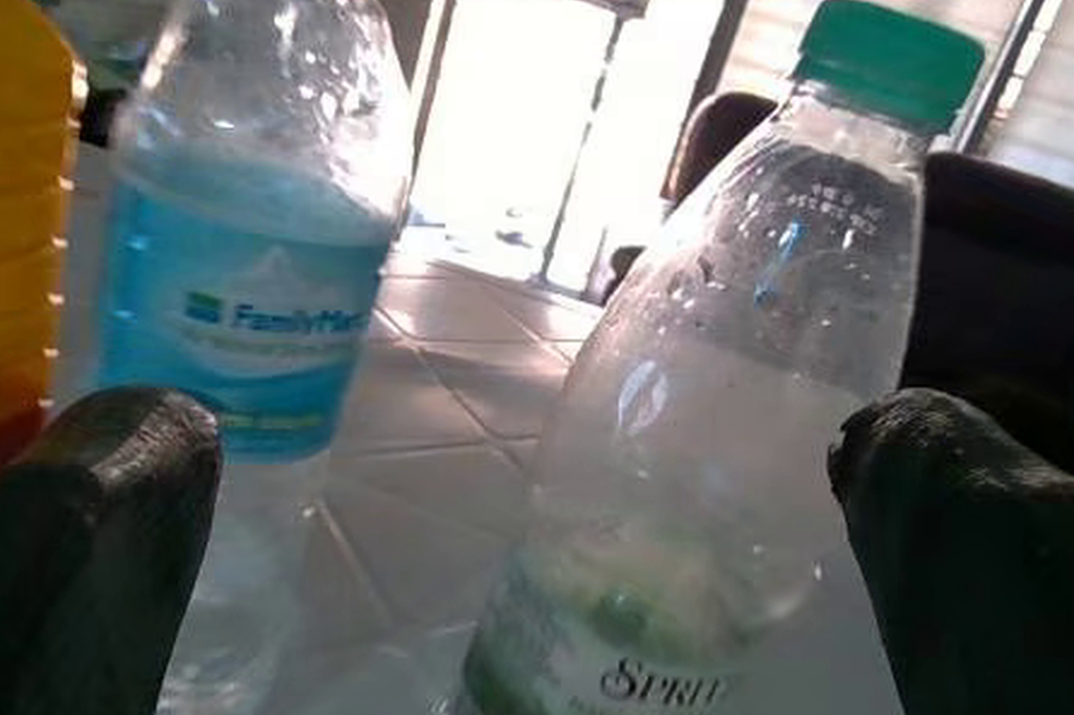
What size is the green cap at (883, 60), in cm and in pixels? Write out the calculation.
Physical span ≈ 2.9 cm
Endpoints: (804, 32), (970, 91)
Span in pixels = √((970 − 804)² + (91 − 32)²) = 176 px
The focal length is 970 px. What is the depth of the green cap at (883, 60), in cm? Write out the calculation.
Distance from the camera = focal length × physical span ÷ span in pixels = 970 × 2.9 ÷ 176 = 16.0 cm
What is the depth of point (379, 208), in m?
0.204
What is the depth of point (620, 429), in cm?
18.1
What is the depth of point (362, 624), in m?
0.324
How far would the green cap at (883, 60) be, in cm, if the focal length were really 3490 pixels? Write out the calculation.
Distance from the camera = focal length × physical span ÷ span in pixels = 3490 × 2.9 ÷ 176 = 57.5 cm
